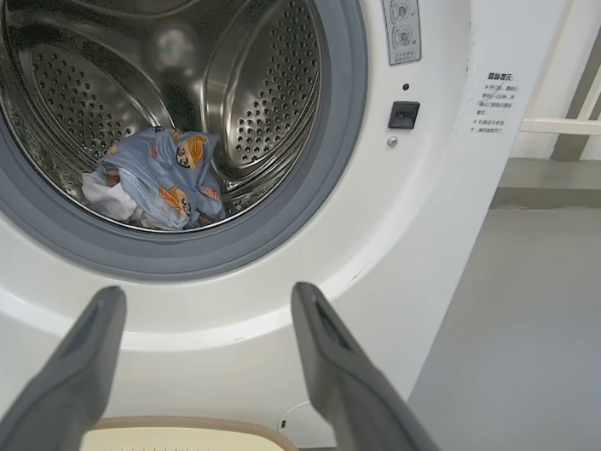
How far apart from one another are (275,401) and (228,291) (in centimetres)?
16.1

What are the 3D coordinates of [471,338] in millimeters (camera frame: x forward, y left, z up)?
(807, -299, -200)

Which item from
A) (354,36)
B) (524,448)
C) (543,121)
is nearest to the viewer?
(354,36)

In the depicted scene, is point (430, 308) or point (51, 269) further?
point (430, 308)

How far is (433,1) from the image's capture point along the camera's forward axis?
0.31 meters

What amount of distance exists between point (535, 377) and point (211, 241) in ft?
2.04

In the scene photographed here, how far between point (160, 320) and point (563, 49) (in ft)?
4.42

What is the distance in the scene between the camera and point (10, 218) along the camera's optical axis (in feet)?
1.03

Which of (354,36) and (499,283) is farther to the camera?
(499,283)

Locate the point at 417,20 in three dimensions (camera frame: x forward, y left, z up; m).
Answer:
(0.318, -0.083, 0.148)

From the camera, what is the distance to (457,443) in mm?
613

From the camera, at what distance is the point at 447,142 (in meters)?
0.36

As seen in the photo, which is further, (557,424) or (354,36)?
(557,424)

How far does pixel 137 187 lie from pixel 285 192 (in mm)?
147

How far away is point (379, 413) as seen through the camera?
0.242 feet

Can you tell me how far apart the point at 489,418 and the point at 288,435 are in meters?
0.32

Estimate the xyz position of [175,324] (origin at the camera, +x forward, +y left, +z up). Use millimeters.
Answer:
(409, 125, -100)

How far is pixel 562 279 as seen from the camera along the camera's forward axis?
3.310ft

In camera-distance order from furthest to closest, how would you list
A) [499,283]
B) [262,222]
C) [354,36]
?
1. [499,283]
2. [262,222]
3. [354,36]

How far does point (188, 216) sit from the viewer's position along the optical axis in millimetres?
416

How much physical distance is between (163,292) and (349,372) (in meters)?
0.34

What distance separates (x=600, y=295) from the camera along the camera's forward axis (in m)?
0.97

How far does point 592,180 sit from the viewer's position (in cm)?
139.9
